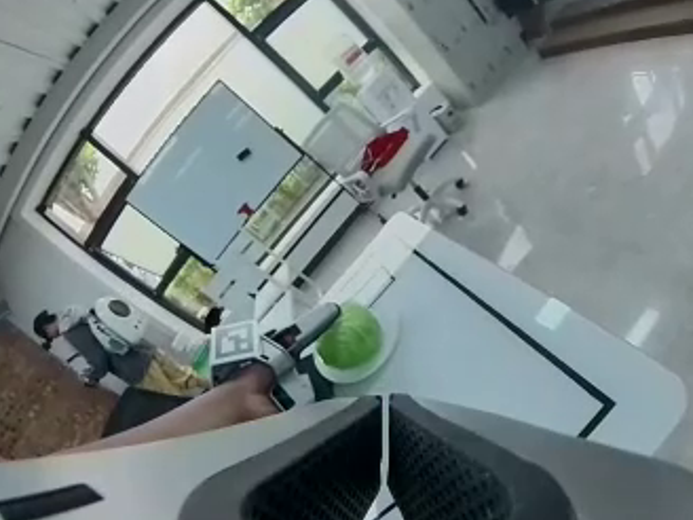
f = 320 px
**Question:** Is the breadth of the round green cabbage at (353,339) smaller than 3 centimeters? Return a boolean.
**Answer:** false

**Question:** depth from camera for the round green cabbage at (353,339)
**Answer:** Around 438 millimeters.

